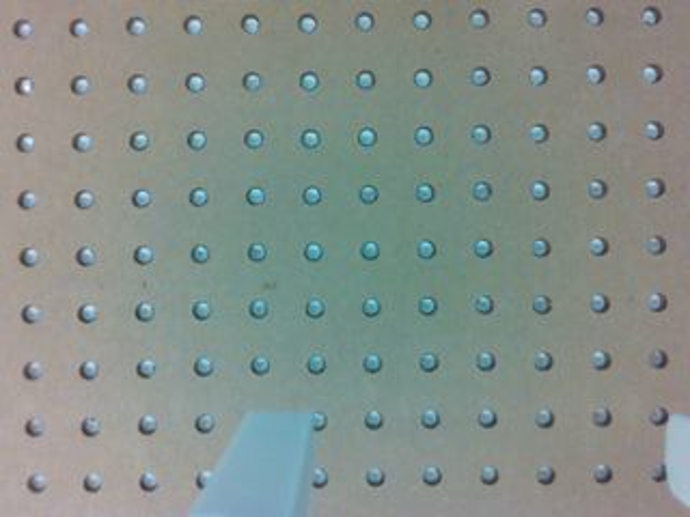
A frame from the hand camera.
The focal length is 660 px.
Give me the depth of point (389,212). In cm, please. 29.6cm.
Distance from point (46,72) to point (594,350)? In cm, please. 27.3cm.
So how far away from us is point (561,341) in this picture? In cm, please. 29.7cm.
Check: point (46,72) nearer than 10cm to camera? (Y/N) N.
